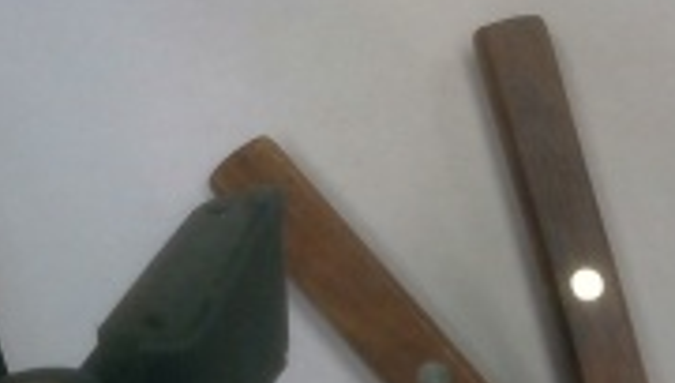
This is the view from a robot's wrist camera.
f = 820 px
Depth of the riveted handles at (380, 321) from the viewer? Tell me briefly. Around 15.3 centimeters.
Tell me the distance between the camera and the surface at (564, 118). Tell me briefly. It's about 16.5 centimeters away.
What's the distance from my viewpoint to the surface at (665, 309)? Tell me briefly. I'd estimate 15.8 centimeters.
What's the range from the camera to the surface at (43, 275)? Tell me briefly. The surface at (43, 275) sits about 17.5 centimeters away.
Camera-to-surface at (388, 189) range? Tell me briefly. 17.4 centimeters.
